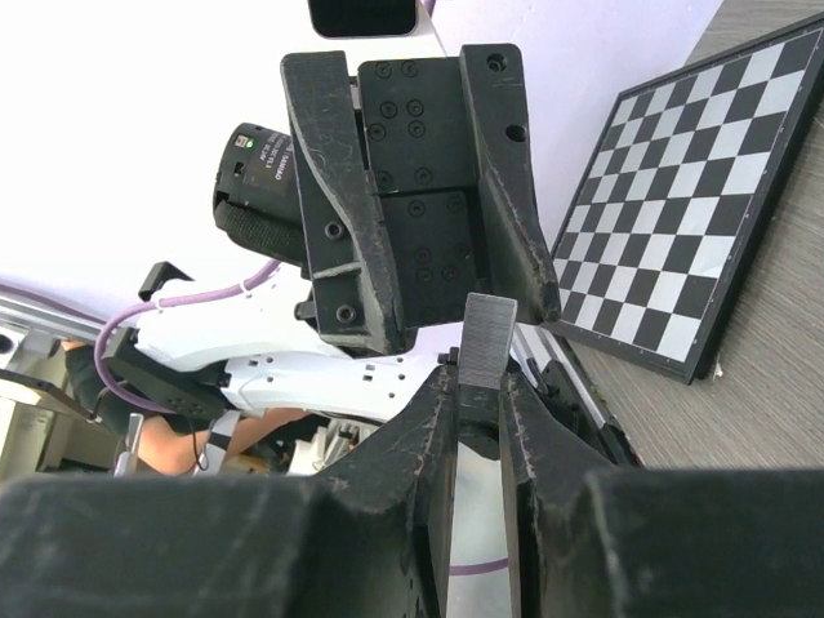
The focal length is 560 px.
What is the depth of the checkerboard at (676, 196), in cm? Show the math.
Real span ≈ 30.9 cm
Opposite edges: (613, 352), (738, 48)
Apparent span = √((738 - 613)² + (352 - 48)²) = 329 px
Distance from the camera = focal length · real span / apparent span = 560 · 30.9 / 329 = 52.6 cm
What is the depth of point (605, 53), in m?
0.679
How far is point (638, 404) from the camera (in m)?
0.493
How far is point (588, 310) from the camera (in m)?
0.582
